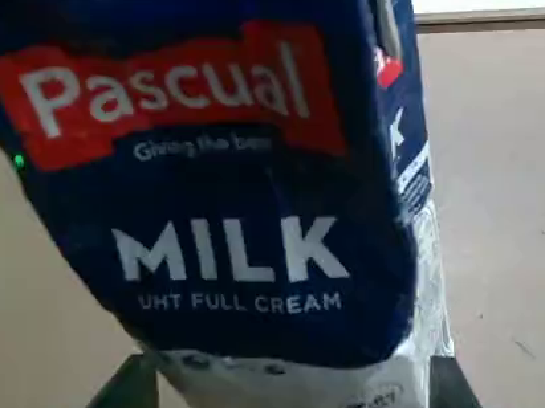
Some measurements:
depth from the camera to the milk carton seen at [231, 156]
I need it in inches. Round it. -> about 3 inches
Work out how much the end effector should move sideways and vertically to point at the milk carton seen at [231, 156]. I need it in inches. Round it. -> 0 inches to the left, 3 inches up
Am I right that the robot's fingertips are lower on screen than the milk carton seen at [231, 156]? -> yes
